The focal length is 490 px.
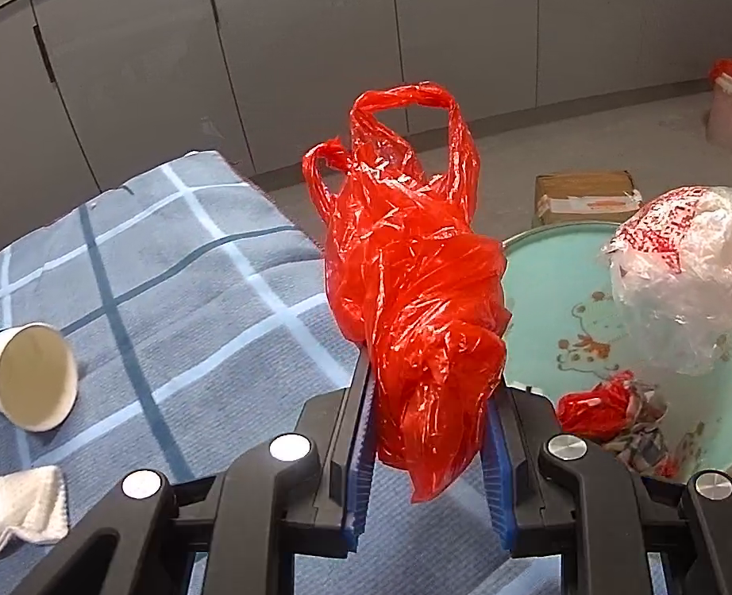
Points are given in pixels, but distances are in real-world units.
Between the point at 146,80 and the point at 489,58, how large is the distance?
0.887m

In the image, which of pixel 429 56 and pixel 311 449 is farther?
pixel 429 56

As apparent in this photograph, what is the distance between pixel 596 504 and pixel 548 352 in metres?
0.381

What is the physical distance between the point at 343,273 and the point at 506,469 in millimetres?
65

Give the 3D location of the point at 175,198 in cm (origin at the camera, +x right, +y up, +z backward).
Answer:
(-18.4, 8.8, -43.6)

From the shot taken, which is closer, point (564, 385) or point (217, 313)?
point (217, 313)

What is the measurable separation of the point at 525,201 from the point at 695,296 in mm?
1060

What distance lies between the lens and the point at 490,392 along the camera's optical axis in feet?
0.328

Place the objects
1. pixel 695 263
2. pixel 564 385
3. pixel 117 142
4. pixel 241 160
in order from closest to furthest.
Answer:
pixel 695 263 < pixel 564 385 < pixel 117 142 < pixel 241 160

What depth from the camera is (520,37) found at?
1.144m

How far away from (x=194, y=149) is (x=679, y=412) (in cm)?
116.7

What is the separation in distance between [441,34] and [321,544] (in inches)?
49.28

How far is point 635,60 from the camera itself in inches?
49.85

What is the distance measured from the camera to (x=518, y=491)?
0.242 ft

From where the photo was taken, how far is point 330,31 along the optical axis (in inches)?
40.56

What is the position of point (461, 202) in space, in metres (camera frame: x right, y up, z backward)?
(0.028, 0.028, -0.140)

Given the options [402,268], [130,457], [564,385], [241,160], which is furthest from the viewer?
[241,160]

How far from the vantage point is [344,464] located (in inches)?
3.22

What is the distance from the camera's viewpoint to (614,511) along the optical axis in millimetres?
63

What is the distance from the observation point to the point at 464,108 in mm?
1265

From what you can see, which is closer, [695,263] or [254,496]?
[254,496]

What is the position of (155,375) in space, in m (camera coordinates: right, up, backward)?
(-0.138, -0.053, -0.297)

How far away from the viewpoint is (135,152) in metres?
1.109
